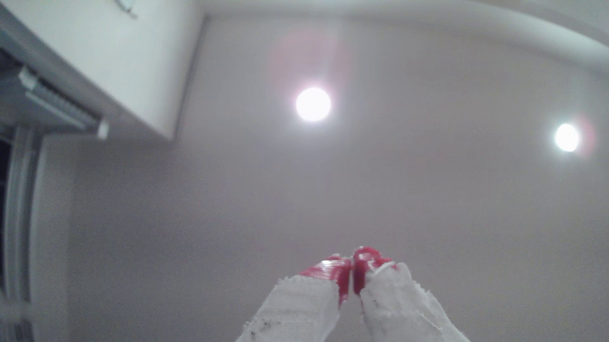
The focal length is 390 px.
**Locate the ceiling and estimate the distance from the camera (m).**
(428, 197), 1.67 meters

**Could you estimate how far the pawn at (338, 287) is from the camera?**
not in the image

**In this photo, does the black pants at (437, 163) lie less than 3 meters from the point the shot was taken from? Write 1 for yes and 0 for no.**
not in this picture

